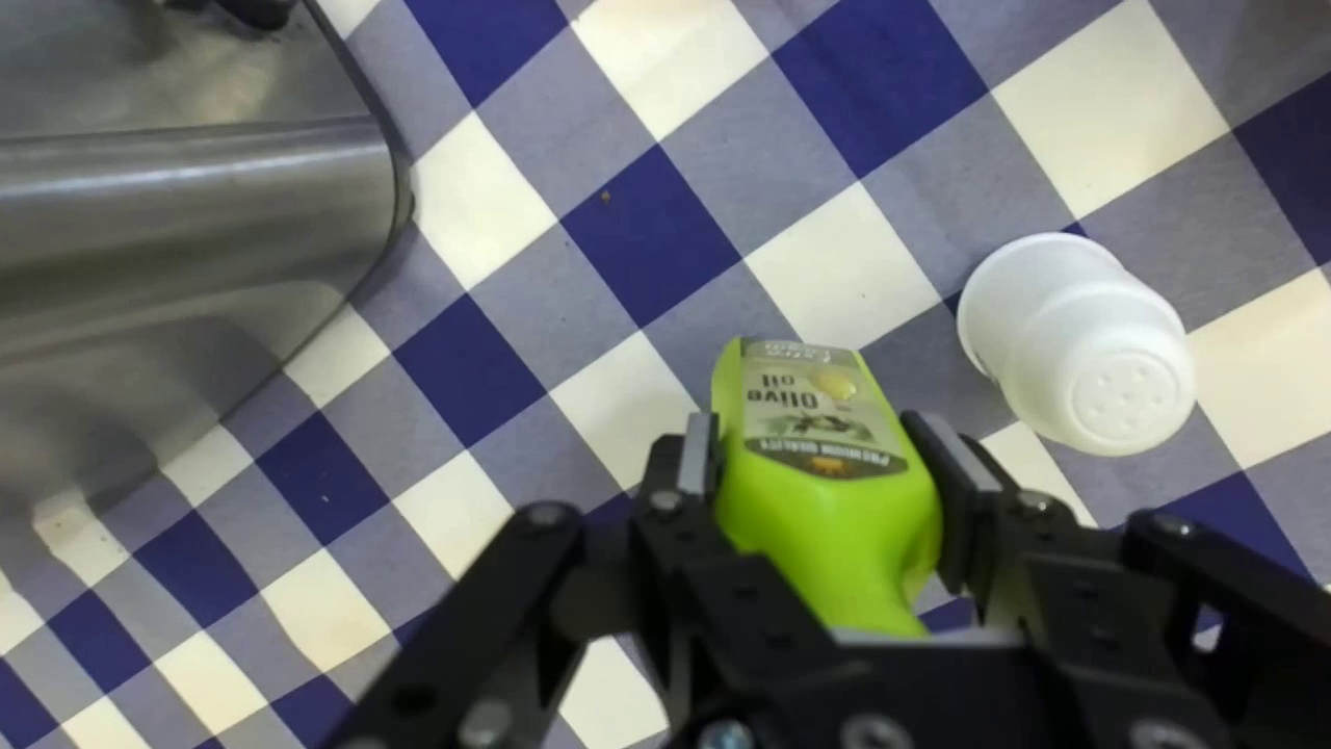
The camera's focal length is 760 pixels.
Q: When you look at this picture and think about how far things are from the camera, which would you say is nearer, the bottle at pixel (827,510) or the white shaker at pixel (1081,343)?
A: The bottle.
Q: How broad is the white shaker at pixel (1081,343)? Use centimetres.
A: 3.9 centimetres.
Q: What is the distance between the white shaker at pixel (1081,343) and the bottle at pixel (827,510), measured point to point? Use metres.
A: 0.069 metres.
